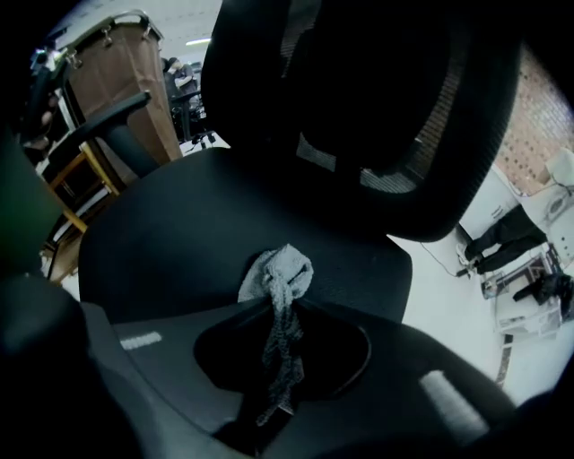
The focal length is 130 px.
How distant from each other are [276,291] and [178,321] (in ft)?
0.214

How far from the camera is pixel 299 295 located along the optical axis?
0.103 m

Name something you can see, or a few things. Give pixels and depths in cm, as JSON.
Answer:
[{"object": "cloth", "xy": [280, 273], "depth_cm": 10.6}]

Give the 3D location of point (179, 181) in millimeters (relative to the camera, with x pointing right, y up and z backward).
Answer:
(-211, 94, -215)

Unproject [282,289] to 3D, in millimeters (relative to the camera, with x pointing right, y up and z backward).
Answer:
(-5, -45, -98)

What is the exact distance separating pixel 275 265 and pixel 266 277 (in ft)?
0.039

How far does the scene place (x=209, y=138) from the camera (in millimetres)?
1029

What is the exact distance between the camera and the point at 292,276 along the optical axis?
4.27 inches

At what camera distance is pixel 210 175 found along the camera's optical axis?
231 mm

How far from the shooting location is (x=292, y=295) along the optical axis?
10.0 cm

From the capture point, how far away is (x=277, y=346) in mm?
89

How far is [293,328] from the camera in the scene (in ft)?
0.296

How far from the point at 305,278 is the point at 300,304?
0.024m

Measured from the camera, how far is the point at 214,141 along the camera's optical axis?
1096 millimetres
